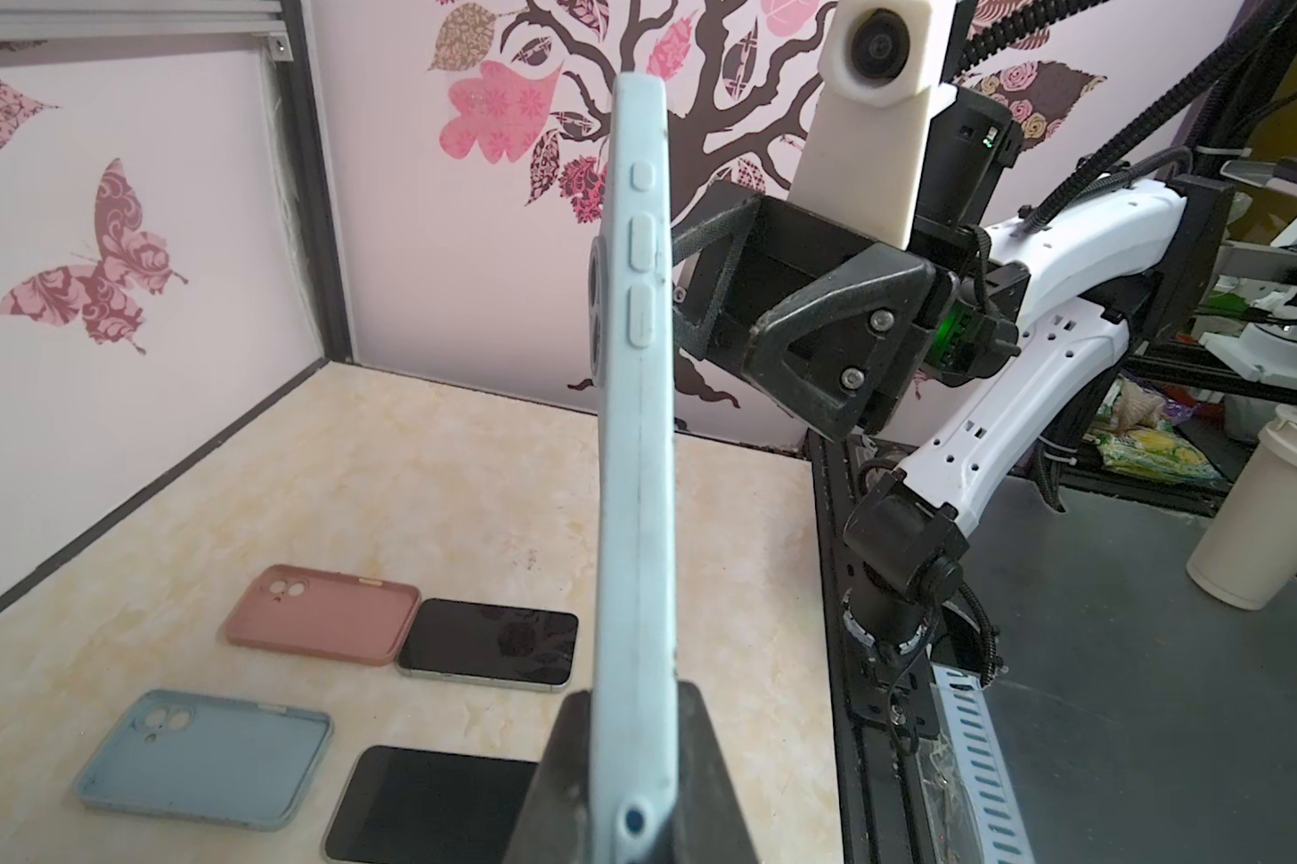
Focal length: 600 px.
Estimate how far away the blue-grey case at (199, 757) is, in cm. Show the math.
Actual span ≈ 15.4 cm
Opposite edges: (101, 745), (313, 773)
Span in pixels = √((313 - 101)² + (773 - 745)²) = 214 px
Depth = focal length · actual span / span in pixels = 600 · 15.4 / 214 = 43.2 cm
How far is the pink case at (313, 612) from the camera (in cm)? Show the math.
Actual span ≈ 15.6 cm
Opposite edges: (238, 601), (409, 627)
Span in pixels = √((409 - 238)² + (627 - 601)²) = 173 px
Depth = focal length · actual span / span in pixels = 600 · 15.6 / 173 = 54.1 cm
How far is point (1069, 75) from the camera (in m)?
0.61
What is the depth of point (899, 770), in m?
0.46
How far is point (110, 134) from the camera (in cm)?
59.6
